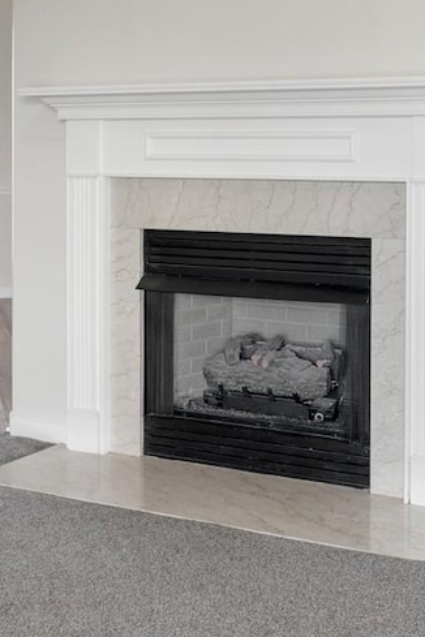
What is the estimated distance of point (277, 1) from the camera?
12.3ft

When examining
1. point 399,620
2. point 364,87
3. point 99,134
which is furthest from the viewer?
point 99,134

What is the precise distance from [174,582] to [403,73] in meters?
1.76

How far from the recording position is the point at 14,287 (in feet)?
14.9

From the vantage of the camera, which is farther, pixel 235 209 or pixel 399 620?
pixel 235 209

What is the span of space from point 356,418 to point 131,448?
0.91m

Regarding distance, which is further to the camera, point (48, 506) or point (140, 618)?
point (48, 506)

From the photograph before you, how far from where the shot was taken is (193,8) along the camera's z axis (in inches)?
155

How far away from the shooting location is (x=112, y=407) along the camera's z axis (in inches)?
168

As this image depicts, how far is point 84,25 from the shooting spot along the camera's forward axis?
13.7 ft

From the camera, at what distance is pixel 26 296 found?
4.48 metres

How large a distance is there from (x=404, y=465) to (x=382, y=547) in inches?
19.4

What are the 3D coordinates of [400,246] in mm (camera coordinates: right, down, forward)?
(630, -240, 3661)

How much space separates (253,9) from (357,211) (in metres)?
0.81

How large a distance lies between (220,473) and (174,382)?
42cm

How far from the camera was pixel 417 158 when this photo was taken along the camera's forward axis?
11.5 ft

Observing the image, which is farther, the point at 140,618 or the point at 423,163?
the point at 423,163

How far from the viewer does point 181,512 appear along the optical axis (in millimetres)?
3590

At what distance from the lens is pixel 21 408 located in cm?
457

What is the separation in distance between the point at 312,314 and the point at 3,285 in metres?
5.17

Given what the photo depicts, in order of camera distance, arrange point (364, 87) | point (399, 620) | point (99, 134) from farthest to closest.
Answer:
point (99, 134)
point (364, 87)
point (399, 620)

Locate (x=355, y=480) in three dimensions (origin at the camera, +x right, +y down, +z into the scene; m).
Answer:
(0.49, 0.55, 3.84)

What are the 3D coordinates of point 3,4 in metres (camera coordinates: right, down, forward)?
(-1.63, -2.44, 8.46)
